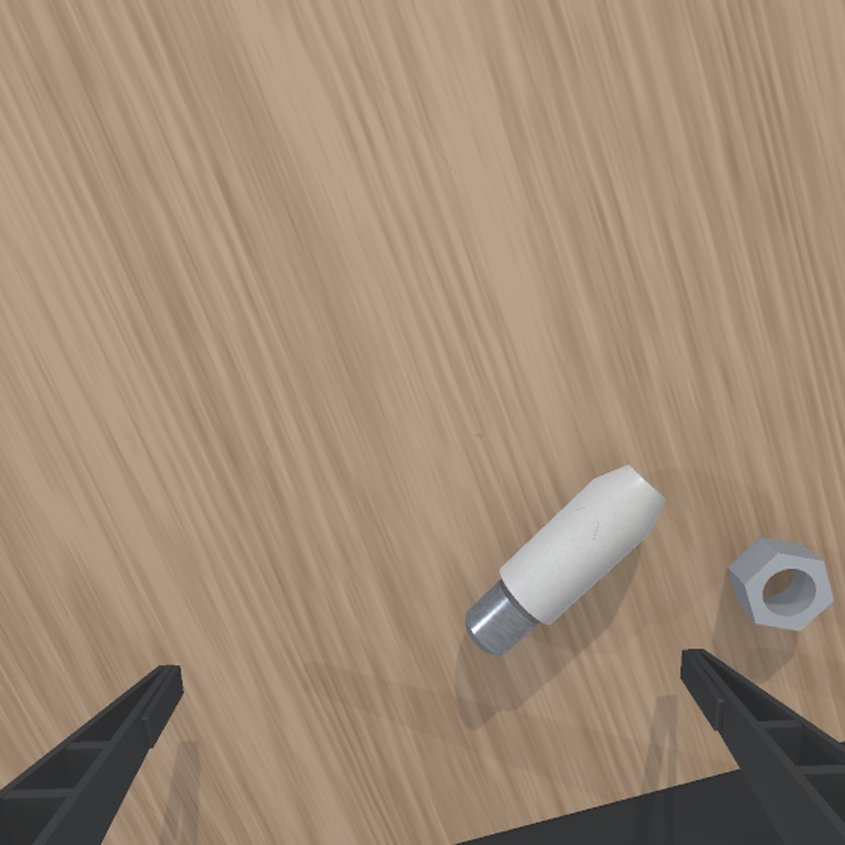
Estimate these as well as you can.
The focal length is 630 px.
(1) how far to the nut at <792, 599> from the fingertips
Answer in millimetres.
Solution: roughly 78 millimetres
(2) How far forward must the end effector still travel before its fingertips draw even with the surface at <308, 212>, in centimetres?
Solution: Approximately 1.3 centimetres.
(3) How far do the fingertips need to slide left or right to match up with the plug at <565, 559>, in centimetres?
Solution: 2.6 centimetres to the right.
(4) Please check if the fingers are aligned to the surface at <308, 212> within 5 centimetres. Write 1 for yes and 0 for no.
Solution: 0
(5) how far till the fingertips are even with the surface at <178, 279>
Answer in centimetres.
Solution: The surface at <178, 279> is 1.4 centimetres ahead.
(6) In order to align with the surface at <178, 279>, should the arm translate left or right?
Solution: I'm going with left.
